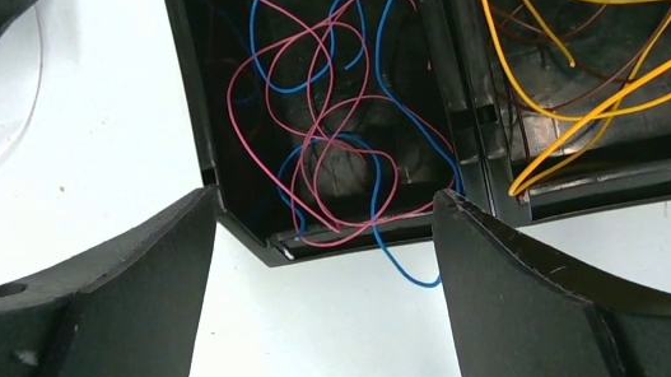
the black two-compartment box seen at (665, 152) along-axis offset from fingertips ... 4.9 cm
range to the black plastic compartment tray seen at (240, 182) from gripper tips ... 9.2 cm
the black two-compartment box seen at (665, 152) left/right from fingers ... right: 15.4 cm
